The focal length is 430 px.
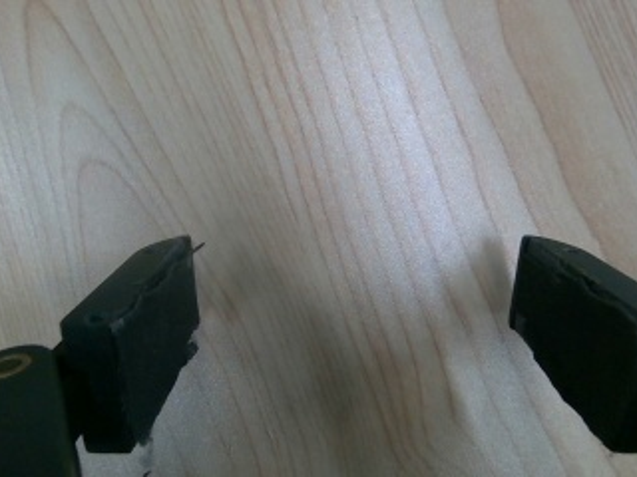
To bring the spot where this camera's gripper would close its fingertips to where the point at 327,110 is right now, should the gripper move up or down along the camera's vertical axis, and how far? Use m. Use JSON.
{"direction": "up", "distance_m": 0.040}

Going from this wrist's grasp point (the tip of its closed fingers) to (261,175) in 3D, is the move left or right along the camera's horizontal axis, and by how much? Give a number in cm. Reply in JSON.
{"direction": "left", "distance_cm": 2.4}

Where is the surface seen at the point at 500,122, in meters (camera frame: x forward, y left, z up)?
(0.112, -0.047, 0.030)

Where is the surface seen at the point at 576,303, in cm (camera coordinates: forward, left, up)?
(7.1, -4.3, -1.1)

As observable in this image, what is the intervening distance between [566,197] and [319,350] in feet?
0.25

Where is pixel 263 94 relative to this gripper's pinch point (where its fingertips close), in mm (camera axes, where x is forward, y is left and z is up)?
(0, 23, 44)

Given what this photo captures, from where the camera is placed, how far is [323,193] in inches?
4.40

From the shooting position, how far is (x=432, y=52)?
11.2cm

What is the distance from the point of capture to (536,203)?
11.1 cm

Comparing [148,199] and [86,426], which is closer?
[86,426]

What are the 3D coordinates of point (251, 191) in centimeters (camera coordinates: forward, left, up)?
(11.2, 1.7, 1.2)

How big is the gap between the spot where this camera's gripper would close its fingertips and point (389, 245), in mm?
10

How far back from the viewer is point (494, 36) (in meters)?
0.11

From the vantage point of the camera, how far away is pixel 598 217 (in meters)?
0.11

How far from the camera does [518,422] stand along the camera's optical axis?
0.363 feet

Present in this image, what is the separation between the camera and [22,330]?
112 millimetres

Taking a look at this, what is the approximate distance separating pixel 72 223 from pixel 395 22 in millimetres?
99

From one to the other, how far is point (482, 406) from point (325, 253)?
0.06m

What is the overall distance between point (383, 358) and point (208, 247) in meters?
0.05

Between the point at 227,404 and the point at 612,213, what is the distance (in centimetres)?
11.1

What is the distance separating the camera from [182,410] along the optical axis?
0.366 ft

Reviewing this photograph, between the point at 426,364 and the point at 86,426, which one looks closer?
the point at 86,426

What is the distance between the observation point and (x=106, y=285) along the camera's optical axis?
0.07m

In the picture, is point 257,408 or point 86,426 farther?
point 257,408

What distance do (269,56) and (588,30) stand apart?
0.274 feet
